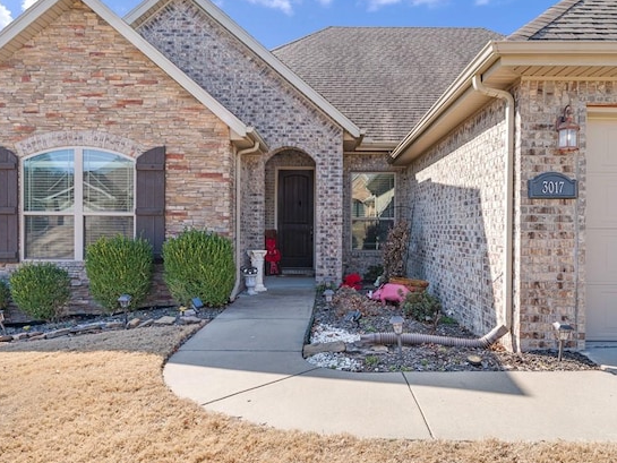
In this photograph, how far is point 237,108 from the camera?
31.1 ft

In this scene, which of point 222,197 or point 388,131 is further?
point 388,131

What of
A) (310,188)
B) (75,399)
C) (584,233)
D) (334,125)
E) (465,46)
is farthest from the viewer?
(465,46)

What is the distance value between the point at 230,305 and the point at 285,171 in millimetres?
5006

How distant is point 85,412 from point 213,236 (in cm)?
392

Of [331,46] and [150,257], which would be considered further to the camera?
[331,46]

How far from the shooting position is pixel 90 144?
7246mm

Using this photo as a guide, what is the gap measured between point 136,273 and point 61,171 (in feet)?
7.33

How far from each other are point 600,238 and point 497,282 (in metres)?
1.24

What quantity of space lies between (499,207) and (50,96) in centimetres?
729

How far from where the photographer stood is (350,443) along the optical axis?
272 centimetres

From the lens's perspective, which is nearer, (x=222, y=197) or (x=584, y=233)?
(x=584, y=233)

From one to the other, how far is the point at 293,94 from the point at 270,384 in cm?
714

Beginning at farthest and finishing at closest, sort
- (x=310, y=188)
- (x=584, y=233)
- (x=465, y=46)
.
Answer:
1. (x=465, y=46)
2. (x=310, y=188)
3. (x=584, y=233)

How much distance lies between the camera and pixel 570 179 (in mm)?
4293

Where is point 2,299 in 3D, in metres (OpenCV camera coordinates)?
(-5.01, 1.12, 7.14)

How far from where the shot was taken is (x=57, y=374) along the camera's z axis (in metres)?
4.09

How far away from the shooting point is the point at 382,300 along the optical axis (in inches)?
292

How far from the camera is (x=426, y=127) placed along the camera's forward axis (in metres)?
6.76

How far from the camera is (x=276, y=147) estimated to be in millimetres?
9428

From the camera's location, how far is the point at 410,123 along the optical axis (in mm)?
10603

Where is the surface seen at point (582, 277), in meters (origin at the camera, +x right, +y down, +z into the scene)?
(2.95, 0.50, 4.35)

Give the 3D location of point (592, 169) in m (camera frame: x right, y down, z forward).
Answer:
(3.20, -0.70, 4.55)
